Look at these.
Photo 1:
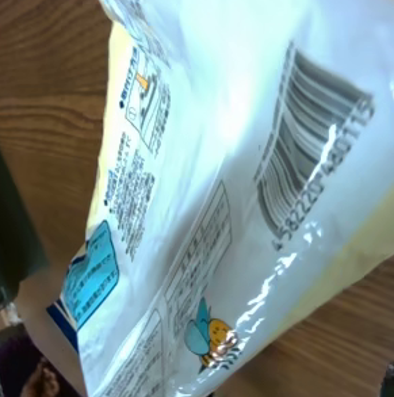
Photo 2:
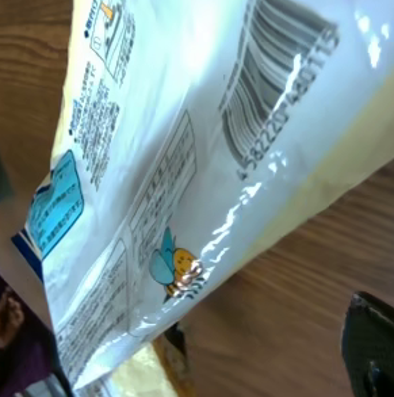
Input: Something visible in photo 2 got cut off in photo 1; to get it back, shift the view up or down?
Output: down
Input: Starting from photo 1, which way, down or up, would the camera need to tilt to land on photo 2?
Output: down
